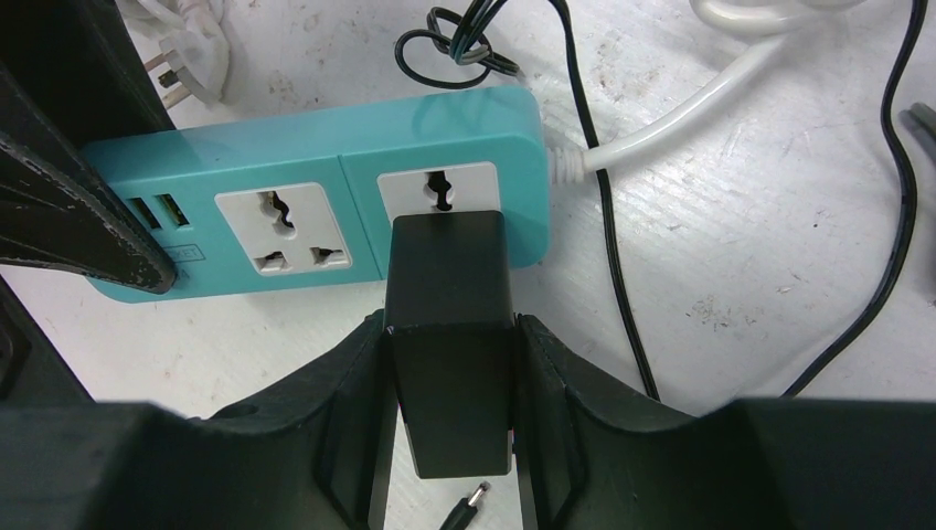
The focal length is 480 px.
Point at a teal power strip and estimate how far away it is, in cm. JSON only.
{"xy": [205, 181], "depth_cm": 13.6}
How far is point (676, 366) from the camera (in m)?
0.16
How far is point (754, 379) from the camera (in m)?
0.15
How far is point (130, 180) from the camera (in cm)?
13.7
